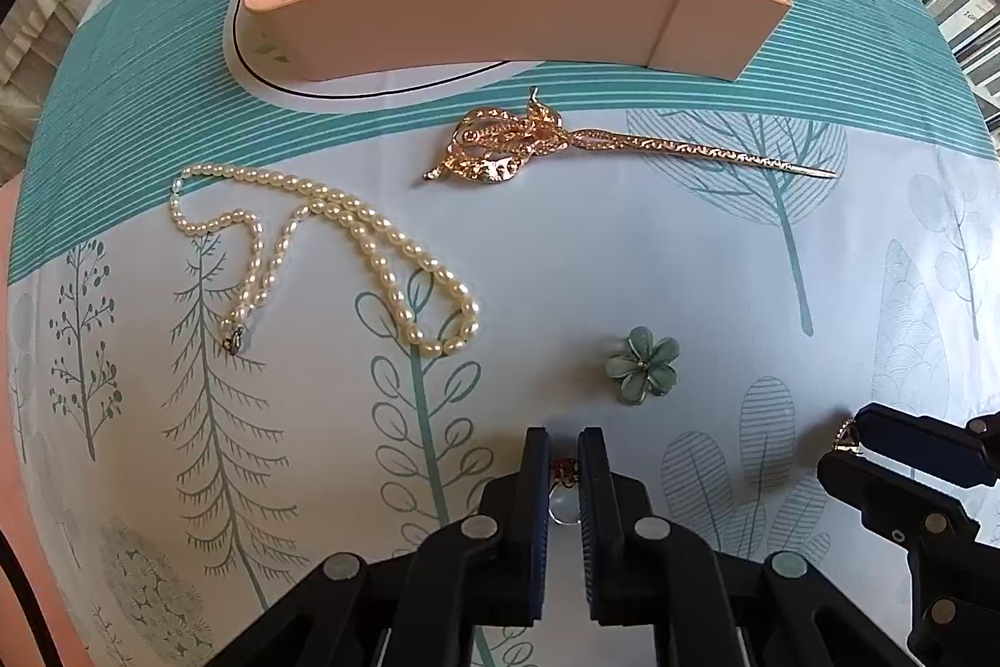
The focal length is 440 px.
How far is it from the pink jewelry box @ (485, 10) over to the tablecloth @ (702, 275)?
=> My estimate is 10.9 cm.
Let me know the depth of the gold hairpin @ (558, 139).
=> The gold hairpin @ (558, 139) sits about 13.0 cm away.
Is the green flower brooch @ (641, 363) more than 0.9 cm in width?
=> Yes
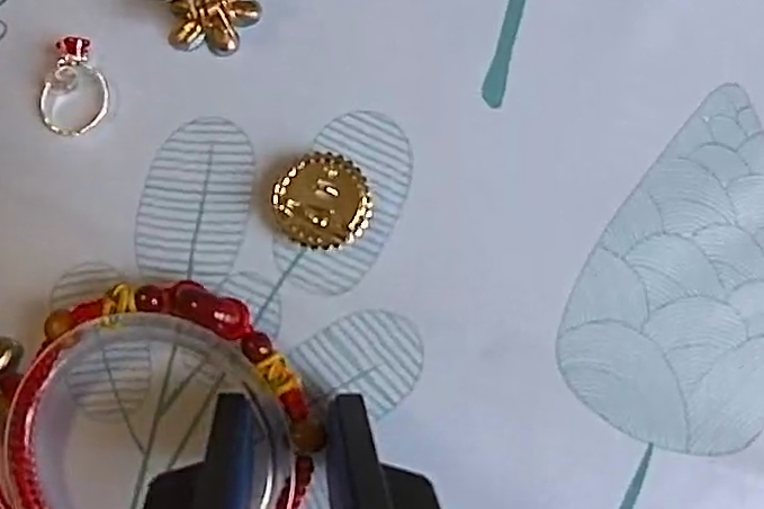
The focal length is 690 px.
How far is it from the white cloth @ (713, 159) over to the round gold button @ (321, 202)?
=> My estimate is 9.2 cm.
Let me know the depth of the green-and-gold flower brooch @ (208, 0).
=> The green-and-gold flower brooch @ (208, 0) sits about 13.9 cm away.
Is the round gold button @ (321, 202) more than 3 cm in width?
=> No
